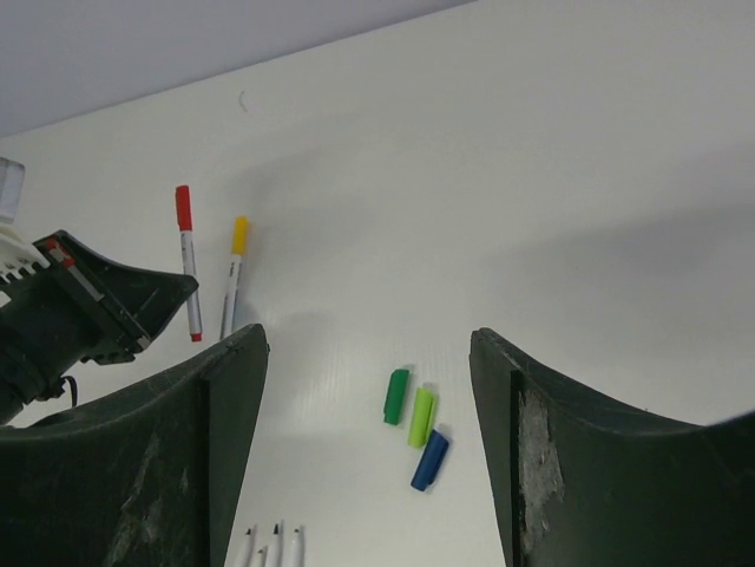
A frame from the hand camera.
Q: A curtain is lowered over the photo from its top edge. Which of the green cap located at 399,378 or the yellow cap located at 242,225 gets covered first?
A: the yellow cap
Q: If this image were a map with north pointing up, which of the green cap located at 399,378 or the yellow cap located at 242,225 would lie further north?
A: the yellow cap
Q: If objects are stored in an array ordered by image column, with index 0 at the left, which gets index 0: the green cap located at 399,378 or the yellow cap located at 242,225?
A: the yellow cap
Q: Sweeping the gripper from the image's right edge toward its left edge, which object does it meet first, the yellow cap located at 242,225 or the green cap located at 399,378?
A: the green cap
